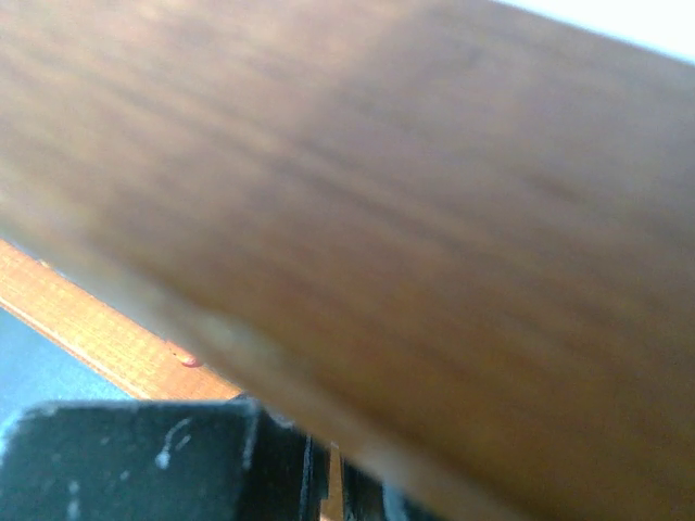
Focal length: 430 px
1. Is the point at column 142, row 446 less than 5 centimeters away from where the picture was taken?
Yes
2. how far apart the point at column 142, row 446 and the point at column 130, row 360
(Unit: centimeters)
13.6
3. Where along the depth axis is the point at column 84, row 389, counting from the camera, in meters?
0.310
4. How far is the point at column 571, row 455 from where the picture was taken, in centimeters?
3.1
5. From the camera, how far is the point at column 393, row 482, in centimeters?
3.4
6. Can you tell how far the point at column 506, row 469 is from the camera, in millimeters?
31
